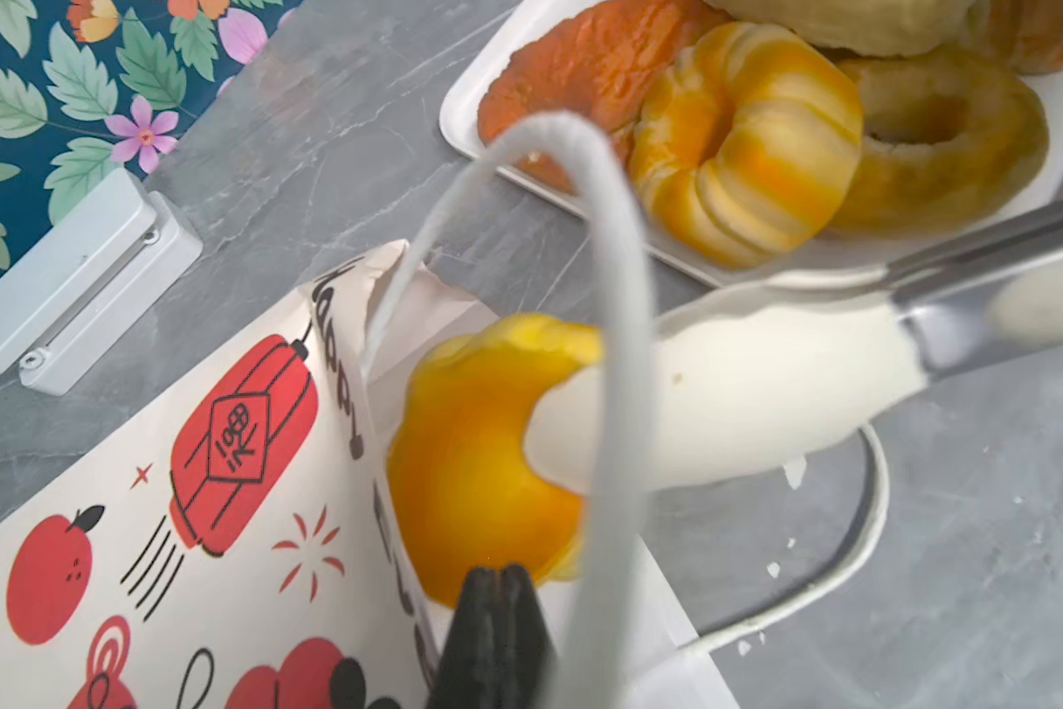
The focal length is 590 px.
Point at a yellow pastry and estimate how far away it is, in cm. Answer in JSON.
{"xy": [748, 135], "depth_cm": 21.1}
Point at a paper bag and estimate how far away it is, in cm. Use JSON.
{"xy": [171, 546], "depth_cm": 23.1}
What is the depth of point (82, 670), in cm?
23.1
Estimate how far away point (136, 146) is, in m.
0.520
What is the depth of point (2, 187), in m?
0.464
